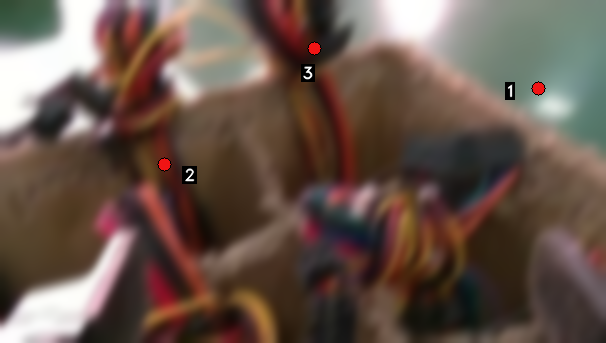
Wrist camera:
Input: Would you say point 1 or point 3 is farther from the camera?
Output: Seen from the camera, of point 1 and point 3 the further one is point 1.
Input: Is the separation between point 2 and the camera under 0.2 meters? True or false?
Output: false
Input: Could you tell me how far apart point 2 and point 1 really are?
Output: The vector from point 2 to point 1 has a length of 2.265 meters.
